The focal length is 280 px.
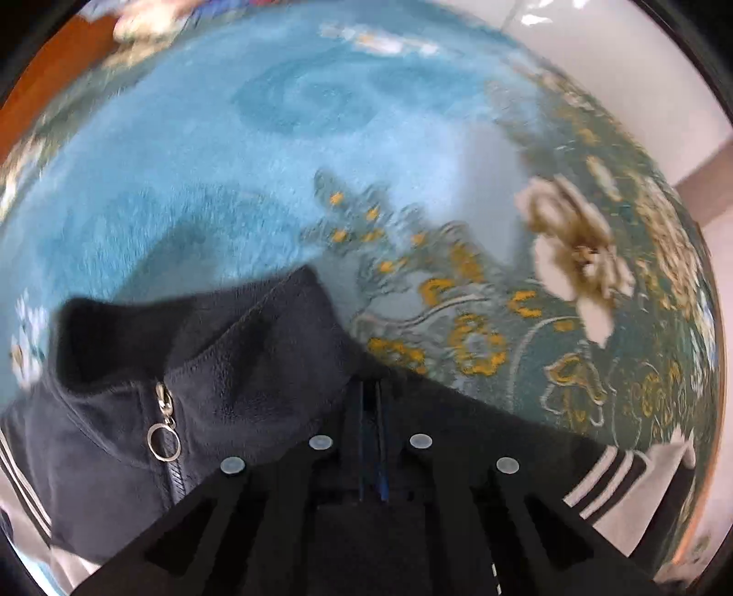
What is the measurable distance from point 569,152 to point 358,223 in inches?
12.34

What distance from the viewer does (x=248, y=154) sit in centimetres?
16.8

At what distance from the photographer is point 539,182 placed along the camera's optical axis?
20.3 cm

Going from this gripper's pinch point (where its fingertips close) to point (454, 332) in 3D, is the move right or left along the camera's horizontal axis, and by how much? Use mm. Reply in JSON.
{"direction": "right", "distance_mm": 49}

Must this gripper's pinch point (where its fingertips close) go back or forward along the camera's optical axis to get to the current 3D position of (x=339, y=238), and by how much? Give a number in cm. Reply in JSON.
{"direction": "forward", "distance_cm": 2.9}

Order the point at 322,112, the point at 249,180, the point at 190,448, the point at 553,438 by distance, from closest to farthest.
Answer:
the point at 190,448
the point at 553,438
the point at 249,180
the point at 322,112

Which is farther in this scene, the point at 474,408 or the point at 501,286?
the point at 501,286

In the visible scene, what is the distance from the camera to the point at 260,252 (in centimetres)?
14.9

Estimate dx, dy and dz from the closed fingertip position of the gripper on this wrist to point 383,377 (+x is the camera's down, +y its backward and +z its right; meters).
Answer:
(-0.007, -0.001, 0.007)

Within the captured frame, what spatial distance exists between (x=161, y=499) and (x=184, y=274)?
13.1cm

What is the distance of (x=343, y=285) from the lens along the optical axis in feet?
0.49

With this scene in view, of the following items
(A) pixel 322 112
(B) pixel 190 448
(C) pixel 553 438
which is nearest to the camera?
(B) pixel 190 448

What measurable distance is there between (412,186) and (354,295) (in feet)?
0.30

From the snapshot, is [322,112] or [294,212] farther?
[322,112]

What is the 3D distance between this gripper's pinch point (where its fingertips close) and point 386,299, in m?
0.05

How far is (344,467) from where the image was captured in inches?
2.80

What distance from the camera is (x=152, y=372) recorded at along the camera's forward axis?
11.0 cm

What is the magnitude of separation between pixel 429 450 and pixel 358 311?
89 millimetres

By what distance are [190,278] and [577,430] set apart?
0.27m

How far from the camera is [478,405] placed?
140 mm

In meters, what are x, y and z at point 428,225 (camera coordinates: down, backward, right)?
(-0.056, -0.169, 0.040)

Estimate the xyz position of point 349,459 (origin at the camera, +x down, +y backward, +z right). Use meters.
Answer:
(0.042, -0.074, -0.005)

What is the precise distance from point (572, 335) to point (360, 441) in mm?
174

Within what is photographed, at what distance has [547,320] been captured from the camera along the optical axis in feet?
0.53

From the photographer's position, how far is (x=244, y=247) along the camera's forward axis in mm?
149

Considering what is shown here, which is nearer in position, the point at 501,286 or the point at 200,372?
the point at 200,372

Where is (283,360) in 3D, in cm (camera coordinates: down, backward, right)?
(2.1, -12.5, -3.8)
